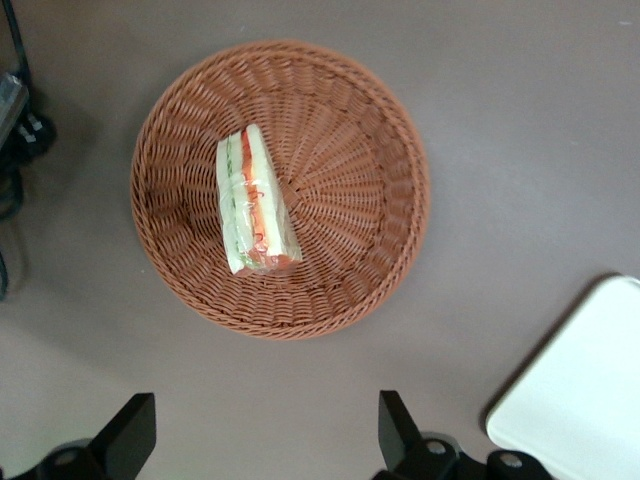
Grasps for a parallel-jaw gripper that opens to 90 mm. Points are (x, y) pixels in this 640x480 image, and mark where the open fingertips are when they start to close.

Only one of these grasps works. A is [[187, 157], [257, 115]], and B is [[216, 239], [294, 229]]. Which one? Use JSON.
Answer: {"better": "B", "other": "slips"}

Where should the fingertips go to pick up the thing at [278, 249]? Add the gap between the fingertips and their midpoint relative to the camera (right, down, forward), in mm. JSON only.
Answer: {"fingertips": [[208, 235], [291, 199]], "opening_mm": 80, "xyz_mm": [-64, -24, 340]}

